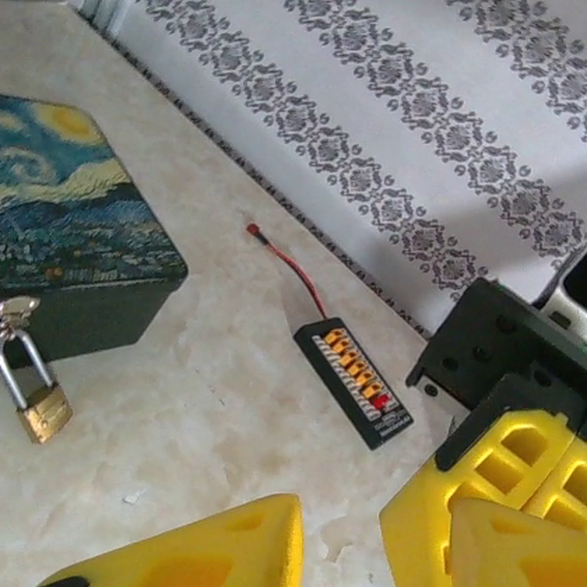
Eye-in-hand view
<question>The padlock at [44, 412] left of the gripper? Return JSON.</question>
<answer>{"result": true}</answer>
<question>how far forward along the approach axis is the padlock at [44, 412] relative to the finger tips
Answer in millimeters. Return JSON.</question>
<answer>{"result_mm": 206}</answer>
